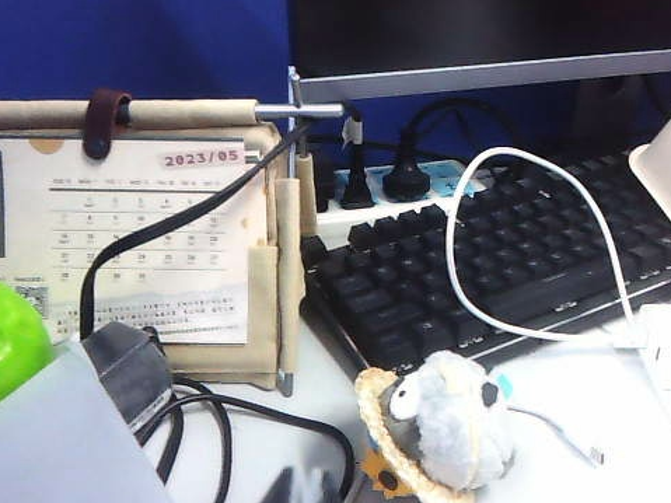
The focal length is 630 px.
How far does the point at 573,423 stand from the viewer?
0.334 meters

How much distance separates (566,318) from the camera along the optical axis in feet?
1.254

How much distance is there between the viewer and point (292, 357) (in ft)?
1.182

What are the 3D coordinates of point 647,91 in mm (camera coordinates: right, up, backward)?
(285, 146, -565)

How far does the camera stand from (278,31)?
1.725 ft

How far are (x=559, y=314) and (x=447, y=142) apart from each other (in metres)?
0.251

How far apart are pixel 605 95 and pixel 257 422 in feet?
1.364

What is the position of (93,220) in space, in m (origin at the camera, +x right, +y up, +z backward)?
(-0.133, 0.017, -0.357)

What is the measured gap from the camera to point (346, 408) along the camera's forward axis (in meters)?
0.352

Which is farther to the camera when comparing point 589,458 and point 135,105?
point 135,105

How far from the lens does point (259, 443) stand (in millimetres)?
332

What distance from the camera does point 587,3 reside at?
421 mm

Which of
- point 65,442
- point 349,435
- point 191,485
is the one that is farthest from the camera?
point 349,435

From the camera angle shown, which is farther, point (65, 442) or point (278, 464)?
point (278, 464)

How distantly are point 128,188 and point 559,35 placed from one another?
30.0cm

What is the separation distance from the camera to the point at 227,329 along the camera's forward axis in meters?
0.359

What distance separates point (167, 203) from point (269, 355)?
101mm

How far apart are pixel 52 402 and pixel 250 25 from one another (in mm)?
346

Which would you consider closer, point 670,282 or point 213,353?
point 213,353

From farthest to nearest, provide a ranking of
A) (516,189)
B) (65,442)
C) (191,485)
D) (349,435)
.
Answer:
1. (516,189)
2. (349,435)
3. (191,485)
4. (65,442)

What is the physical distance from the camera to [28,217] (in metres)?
0.361

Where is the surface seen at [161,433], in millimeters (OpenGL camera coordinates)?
(-89, -93, -337)

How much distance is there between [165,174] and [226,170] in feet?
0.108
